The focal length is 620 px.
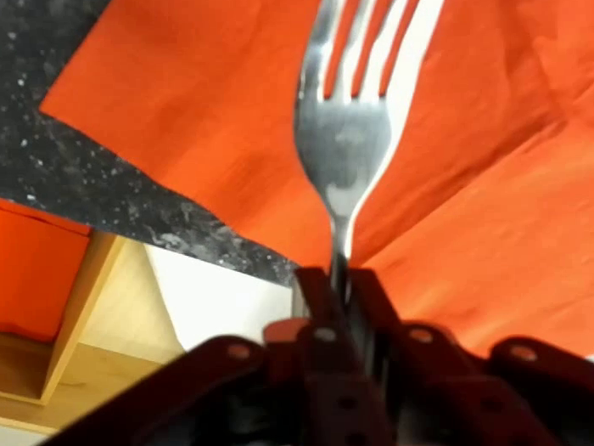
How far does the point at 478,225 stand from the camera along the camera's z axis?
224 mm

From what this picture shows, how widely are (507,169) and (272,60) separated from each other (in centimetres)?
8.6

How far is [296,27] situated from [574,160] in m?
0.101

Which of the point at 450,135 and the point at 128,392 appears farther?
the point at 450,135

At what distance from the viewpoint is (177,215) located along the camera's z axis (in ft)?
0.688

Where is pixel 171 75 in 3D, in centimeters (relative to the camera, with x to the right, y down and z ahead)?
(-3.6, -4.2, 17.5)

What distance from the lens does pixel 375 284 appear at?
0.526 ft

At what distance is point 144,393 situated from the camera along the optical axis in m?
0.103

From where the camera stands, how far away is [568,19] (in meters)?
0.177

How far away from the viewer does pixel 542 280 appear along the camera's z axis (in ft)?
0.810

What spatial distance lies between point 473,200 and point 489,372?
102mm

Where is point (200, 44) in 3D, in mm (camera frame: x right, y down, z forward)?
(-27, -49, 170)

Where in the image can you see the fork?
(346, 143)

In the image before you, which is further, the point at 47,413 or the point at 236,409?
the point at 47,413

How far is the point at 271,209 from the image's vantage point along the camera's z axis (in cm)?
21.0

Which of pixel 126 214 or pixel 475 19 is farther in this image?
pixel 126 214

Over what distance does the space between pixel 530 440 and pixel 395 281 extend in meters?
0.145

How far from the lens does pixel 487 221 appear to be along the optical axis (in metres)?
0.223
